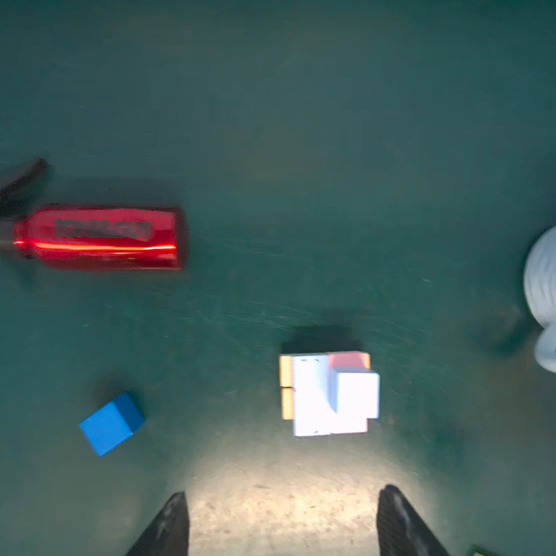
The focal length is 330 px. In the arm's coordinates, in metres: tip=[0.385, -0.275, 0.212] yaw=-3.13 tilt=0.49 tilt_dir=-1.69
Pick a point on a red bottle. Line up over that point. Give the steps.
Red bottle: at (104, 238)
Spot straight below the gripper: (262, 376)
Error right in the image ≈ -0.114 m
Error up in the image ≈ 0.101 m
Image right, in the arm's axes = (cos(yaw), sin(yaw)) = (cos(-3.13), sin(-3.13)) = (-1.000, -0.012)
Image up, in the arm's axes = (-sin(yaw), cos(yaw)) = (0.012, -1.000)
Move = error right * image right + error up * image up = -0.114 * (-1.000, -0.012) + 0.101 * (0.012, -1.000) = (0.115, -0.100) m
Goal = tip + move = (0.385, -0.275) + (0.115, -0.100) = (0.500, -0.375) m
Distance to move = sqrt(0.115^2 + (-0.100)^2) = 0.152 m
Lined up already (within 0.02 m)? 0.152 >= 0.02, so no
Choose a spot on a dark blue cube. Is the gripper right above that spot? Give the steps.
Dark blue cube: at (113, 423)
Spot straight below the gripper: (262, 376)
Error right in the image ≈ -0.115 m
Error up in the image ≈ -0.028 m
Image right, in the arm's axes = (cos(yaw), sin(yaw)) = (cos(-3.13), sin(-3.13)) = (-1.000, -0.012)
Image up, in the arm's axes = (-sin(yaw), cos(yaw)) = (0.012, -1.000)
Move = error right * image right + error up * image up = -0.115 * (-1.000, -0.012) + (-0.028) * (0.012, -1.000) = (0.115, 0.029) m
Goal = tip + move = (0.385, -0.275) + (0.115, 0.029) = (0.500, -0.246) m
Distance to move = sqrt(0.115^2 + 0.029^2) = 0.119 m
Lined up (within 0.02 m)? 0.119 >= 0.02, so no
